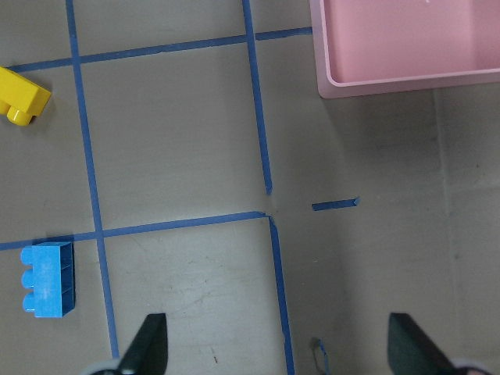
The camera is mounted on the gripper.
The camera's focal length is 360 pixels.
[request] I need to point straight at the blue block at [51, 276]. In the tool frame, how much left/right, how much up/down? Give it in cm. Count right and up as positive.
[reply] [-27.7, -9.2]
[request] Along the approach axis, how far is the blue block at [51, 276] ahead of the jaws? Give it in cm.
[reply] 30.2
